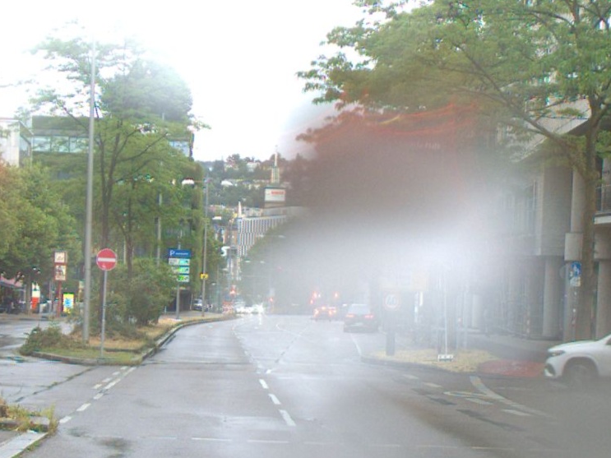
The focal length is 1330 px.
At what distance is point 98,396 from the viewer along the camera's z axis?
23387 mm

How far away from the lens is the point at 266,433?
55.6 ft

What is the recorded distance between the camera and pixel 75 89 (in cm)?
4751

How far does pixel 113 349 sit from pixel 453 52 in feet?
47.2

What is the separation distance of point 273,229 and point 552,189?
2832 centimetres

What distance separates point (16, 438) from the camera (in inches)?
589

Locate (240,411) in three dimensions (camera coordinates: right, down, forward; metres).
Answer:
(-1.01, 2.69, 20.40)

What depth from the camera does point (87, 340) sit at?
145 feet

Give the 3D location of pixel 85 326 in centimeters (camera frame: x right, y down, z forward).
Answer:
(-736, 312, 4408)

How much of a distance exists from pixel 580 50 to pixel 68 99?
21964 mm

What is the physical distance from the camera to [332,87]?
153 feet

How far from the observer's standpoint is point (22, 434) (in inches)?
613

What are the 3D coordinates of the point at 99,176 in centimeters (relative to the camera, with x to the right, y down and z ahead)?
(-816, -198, 5259)

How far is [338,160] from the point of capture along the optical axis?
4208 centimetres

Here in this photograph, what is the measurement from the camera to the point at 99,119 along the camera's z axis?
160ft
